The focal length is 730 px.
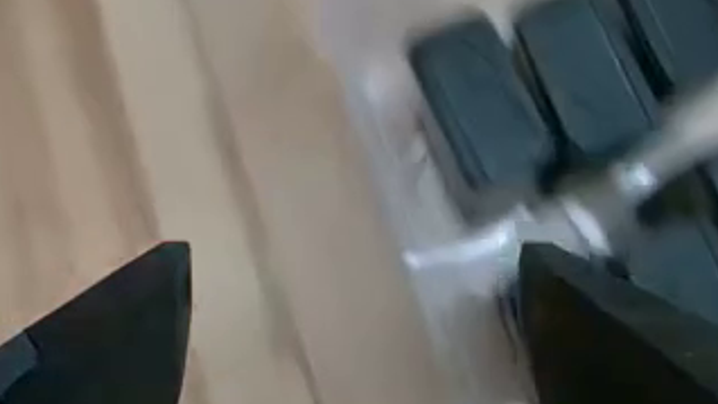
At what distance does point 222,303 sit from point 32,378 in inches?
10.68

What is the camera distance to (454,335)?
1.037 feet

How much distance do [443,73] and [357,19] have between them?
111 millimetres

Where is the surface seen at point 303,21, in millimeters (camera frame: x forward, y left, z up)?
(348, 28, 88)

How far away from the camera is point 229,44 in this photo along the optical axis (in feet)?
1.151

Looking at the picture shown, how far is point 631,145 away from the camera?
24.3 cm

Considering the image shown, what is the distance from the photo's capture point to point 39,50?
36.3 centimetres

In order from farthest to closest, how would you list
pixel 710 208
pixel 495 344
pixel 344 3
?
pixel 344 3
pixel 495 344
pixel 710 208

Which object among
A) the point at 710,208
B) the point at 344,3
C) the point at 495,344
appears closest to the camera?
the point at 710,208

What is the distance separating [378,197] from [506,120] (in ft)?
0.325

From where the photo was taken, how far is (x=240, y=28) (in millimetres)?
351

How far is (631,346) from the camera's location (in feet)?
0.262

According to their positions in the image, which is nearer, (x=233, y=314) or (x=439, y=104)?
(x=439, y=104)

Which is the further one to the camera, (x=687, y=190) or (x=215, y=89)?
(x=215, y=89)

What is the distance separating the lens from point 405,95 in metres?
0.336

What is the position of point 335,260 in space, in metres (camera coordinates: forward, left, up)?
(0.327, 0.012, -0.025)

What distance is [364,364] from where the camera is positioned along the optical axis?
12.53 inches

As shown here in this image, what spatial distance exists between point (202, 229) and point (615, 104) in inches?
7.41

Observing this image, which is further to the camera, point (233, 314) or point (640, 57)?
point (233, 314)

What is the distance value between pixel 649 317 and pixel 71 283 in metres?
0.309

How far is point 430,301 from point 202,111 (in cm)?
13.9

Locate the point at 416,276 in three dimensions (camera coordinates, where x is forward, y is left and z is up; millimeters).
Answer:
(322, -24, -31)

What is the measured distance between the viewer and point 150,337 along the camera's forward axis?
0.264ft
